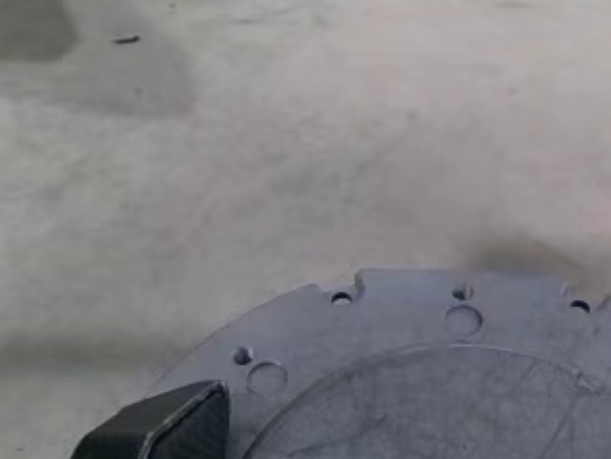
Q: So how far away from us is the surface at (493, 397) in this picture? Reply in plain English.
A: Somewhere near 98 mm.
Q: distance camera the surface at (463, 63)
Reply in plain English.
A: The depth is 168 mm.
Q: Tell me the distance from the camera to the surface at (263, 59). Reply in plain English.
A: Its depth is about 169 mm.
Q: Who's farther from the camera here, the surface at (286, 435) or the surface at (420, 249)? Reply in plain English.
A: I'd go with the surface at (420, 249).
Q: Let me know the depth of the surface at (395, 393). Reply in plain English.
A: The depth is 100 mm.
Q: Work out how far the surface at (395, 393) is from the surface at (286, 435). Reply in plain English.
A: 14 mm or so.
